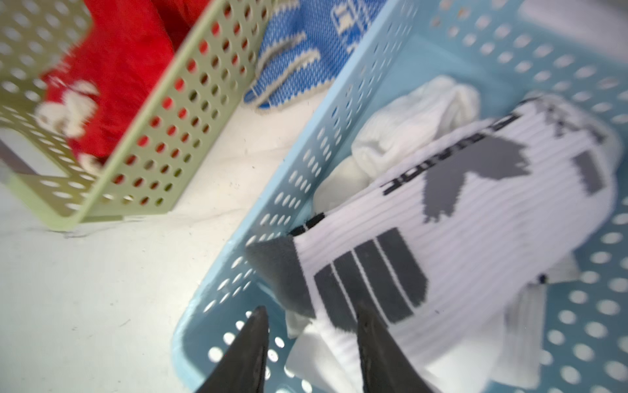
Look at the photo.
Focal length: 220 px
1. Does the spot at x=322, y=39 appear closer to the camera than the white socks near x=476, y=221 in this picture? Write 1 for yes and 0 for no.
0
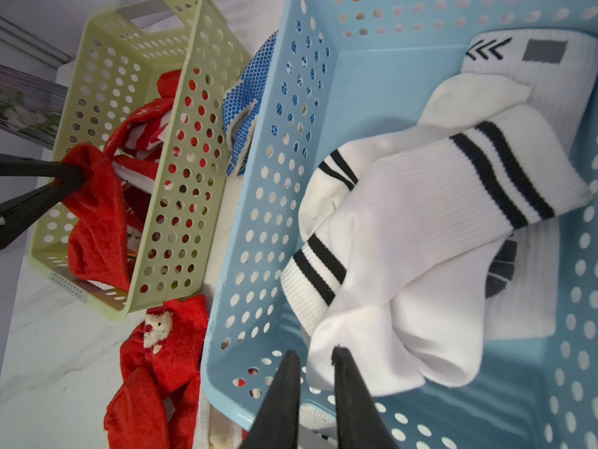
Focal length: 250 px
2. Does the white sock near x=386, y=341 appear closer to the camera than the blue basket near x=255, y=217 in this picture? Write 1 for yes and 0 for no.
1
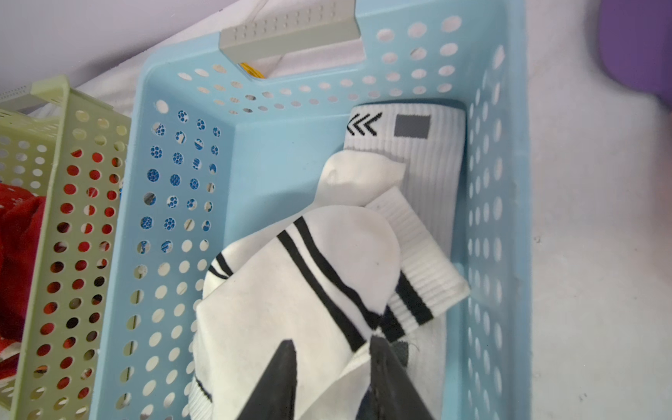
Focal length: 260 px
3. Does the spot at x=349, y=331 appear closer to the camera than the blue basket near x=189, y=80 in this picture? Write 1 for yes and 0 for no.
1
